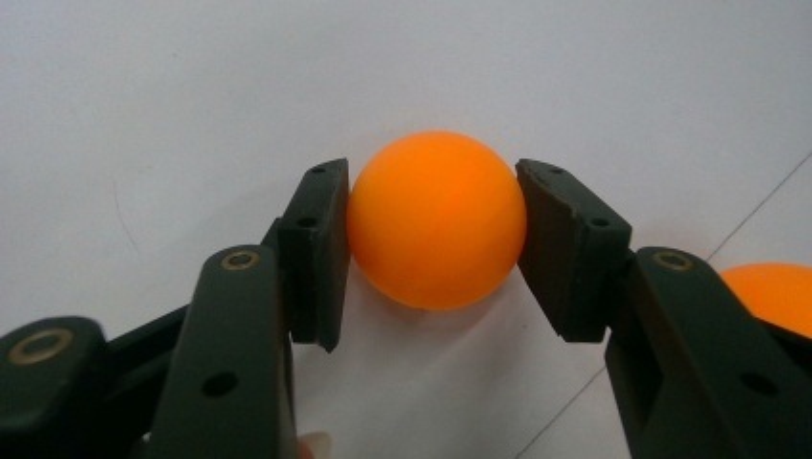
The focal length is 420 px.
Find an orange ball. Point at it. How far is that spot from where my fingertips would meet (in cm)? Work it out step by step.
Where the fingertips would meet: at (424, 211), depth ≈ 10.8 cm
Orange ball: at (437, 220), depth ≈ 8.3 cm
Forward = object depth − fingertip depth = 8.3 − 10.8 = -2.5 cm
Right of the fingertips ≈ 0.2 cm
Down from the fingertips ≈ 0.3 cm
Distance = √(forward² + right² + down²) = √((-2.5)² + 0.2² + 0.3²) = 2.5 cm
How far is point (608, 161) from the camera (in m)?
0.13
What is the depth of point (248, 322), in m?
0.06
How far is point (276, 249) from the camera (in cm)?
8.0
